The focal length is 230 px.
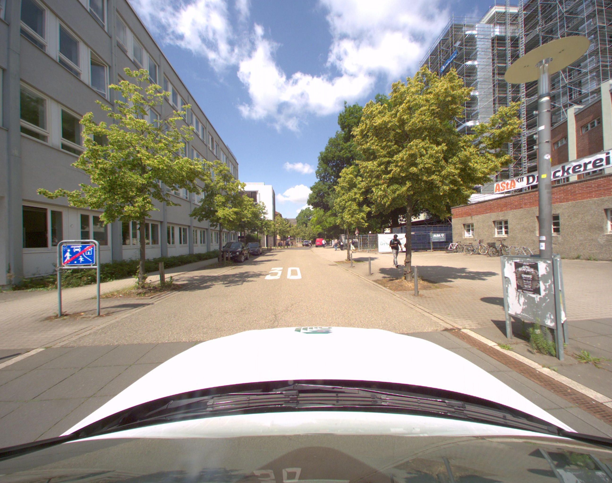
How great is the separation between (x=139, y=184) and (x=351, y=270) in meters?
9.14

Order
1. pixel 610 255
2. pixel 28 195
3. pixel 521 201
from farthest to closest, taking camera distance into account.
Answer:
pixel 521 201 > pixel 610 255 > pixel 28 195

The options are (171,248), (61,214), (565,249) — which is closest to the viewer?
(61,214)

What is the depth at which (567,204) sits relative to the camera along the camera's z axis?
1228cm

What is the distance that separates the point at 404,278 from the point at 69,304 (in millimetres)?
9598

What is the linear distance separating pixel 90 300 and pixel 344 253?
862 inches

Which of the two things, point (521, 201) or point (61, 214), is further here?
point (521, 201)

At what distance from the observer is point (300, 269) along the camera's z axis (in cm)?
1225

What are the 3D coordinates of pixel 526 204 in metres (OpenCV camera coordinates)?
(13.66, -2.24, 14.45)

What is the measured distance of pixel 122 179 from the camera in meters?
5.83

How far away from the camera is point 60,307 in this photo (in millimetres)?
5379

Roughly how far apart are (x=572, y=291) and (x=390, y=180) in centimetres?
548

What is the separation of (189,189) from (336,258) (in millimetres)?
13244

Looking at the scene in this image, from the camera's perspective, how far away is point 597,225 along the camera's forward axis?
11.1 m

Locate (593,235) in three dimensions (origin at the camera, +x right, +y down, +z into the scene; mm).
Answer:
(13944, -215, 11265)

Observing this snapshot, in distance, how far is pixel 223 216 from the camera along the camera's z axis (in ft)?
45.5

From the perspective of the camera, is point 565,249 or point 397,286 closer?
point 397,286

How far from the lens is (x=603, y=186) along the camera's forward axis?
10.9 meters

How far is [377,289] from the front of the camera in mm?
7078

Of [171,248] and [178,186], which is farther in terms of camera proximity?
[171,248]

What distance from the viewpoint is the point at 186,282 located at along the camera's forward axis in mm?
9056

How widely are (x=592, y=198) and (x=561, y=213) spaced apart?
148 cm

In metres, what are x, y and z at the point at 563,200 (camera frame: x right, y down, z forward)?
(13.82, -2.13, 12.47)
